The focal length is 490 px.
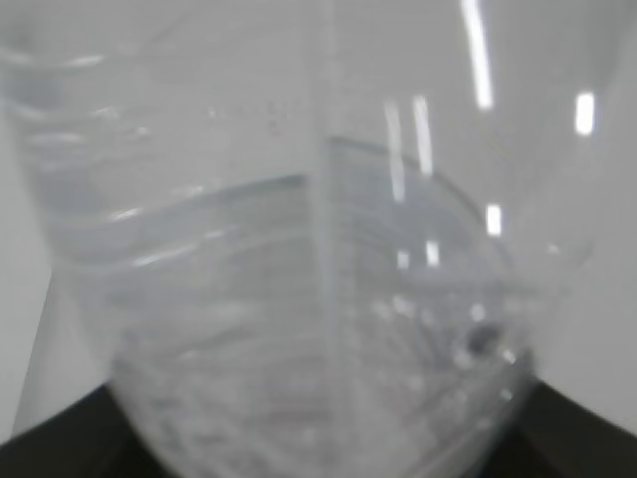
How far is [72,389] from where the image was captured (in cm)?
43.6

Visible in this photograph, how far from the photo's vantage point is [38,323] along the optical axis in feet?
1.479

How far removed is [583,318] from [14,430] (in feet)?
1.527

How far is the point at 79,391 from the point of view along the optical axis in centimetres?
43.6

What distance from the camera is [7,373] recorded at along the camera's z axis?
0.405 metres

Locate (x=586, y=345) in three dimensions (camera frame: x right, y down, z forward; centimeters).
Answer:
(18.7, 8.7, 34.5)

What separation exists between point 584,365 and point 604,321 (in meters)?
0.035

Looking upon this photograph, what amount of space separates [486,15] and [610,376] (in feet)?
1.003

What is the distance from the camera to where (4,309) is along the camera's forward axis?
1.334 ft

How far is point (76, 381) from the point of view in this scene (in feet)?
1.441

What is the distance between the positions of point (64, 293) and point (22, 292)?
49mm

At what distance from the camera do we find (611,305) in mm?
350

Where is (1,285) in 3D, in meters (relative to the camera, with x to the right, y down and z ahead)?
(-0.262, 0.052, 0.405)

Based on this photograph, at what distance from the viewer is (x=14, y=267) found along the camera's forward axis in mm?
422
